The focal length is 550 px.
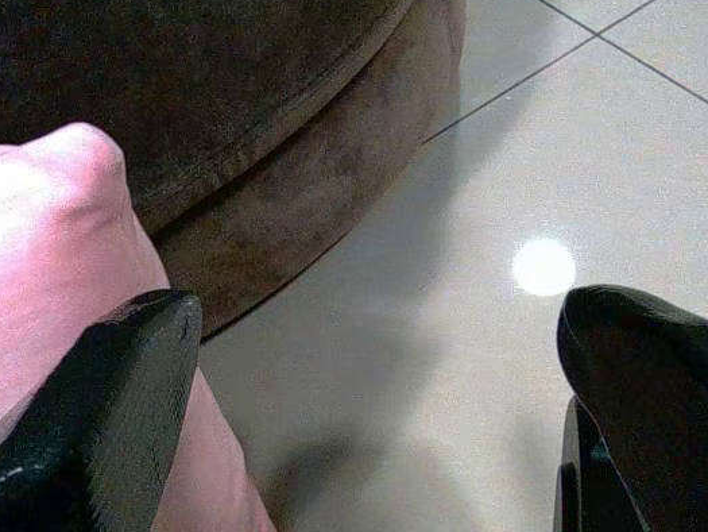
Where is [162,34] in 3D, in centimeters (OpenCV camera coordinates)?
(-8.3, -10.0, 23.1)

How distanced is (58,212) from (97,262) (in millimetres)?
19

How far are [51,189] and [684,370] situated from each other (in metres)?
0.16

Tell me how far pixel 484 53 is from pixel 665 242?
0.897 ft

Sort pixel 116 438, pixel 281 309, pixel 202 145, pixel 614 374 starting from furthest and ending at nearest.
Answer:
pixel 281 309 > pixel 202 145 > pixel 614 374 > pixel 116 438

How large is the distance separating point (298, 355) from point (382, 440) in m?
0.10

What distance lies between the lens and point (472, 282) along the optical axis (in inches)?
17.79

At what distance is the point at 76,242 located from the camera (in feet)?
0.52

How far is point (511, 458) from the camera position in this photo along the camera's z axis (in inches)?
15.02

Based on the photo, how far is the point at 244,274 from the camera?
41.0cm

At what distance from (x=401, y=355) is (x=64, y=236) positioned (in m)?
0.32

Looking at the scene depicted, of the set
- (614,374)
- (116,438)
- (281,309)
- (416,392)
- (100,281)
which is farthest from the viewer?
(281,309)

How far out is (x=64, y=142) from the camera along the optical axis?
6.40 inches

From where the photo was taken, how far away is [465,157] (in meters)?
0.52

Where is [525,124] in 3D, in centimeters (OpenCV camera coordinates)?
(16.0, -13.2, 51.6)

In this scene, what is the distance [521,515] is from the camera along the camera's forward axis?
14.33 inches

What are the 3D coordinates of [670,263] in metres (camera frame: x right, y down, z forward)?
(0.240, -0.002, 0.419)

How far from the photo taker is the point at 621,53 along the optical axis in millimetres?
531

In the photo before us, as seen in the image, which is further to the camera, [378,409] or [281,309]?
[281,309]

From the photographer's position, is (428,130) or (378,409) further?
(428,130)

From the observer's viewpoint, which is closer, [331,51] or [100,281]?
[100,281]

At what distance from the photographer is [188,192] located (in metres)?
0.31

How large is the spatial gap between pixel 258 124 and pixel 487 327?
9.44 inches
